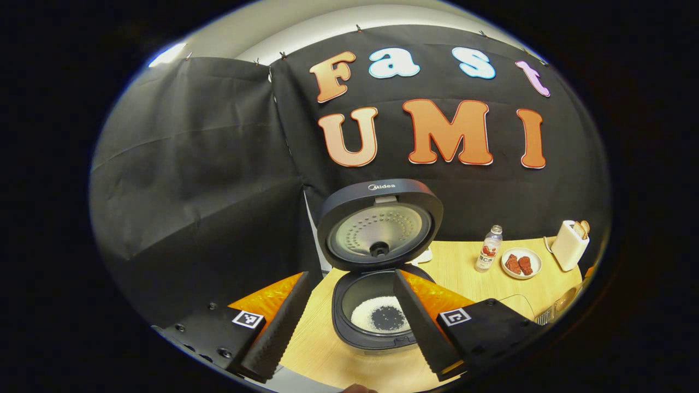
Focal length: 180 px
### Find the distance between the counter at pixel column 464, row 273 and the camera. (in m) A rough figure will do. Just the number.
0.46

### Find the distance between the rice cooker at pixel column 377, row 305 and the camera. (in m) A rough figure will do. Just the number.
0.37

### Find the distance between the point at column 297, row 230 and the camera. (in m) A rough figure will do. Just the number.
1.10

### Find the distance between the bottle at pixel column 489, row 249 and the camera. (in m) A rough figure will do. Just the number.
0.40

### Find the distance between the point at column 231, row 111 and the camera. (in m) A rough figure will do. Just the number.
0.66

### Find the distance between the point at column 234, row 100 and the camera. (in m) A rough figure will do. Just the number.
0.67

